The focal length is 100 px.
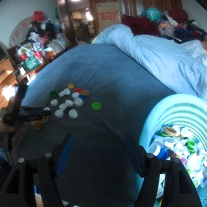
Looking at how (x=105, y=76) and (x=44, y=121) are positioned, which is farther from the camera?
(x=105, y=76)

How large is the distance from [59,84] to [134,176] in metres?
0.52

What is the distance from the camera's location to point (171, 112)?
0.23m

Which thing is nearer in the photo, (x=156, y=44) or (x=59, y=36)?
(x=156, y=44)

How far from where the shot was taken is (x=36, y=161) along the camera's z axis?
6.0 centimetres

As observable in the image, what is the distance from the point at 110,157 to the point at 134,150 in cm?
16.3

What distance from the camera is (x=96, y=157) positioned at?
218 millimetres

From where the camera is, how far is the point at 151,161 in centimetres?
6.3

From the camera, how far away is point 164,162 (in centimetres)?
6.4

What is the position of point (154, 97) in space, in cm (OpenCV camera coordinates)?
(21.3, -2.8, 37.2)

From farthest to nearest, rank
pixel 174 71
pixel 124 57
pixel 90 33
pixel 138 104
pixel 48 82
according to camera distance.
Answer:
pixel 90 33 → pixel 124 57 → pixel 48 82 → pixel 174 71 → pixel 138 104

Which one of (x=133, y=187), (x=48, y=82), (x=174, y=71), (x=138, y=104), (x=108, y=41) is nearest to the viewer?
(x=133, y=187)

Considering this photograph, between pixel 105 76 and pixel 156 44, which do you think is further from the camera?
pixel 156 44

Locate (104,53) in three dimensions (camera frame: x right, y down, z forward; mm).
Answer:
(11, -433, 781)

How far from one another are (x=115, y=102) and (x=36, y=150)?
321 mm

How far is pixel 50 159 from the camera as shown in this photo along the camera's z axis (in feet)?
0.20

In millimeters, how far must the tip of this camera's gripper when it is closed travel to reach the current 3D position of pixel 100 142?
134

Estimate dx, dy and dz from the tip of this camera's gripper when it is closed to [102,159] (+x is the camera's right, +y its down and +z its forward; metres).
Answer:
(0.005, 0.091, 0.088)

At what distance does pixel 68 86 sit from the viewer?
1.432 ft

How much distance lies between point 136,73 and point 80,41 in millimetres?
3852

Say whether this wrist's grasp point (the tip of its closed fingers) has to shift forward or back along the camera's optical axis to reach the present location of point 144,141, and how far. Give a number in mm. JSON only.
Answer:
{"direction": "forward", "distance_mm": 19}

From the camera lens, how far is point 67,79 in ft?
1.66

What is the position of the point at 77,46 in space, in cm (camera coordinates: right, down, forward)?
(-32.8, -75.7, 110.5)

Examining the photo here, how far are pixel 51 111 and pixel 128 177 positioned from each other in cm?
34.2

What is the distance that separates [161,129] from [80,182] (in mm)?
247

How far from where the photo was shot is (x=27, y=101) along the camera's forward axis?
0.41 metres

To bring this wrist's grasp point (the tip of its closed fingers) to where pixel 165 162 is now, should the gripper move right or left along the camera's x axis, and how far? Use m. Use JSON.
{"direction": "right", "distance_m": 0.064}
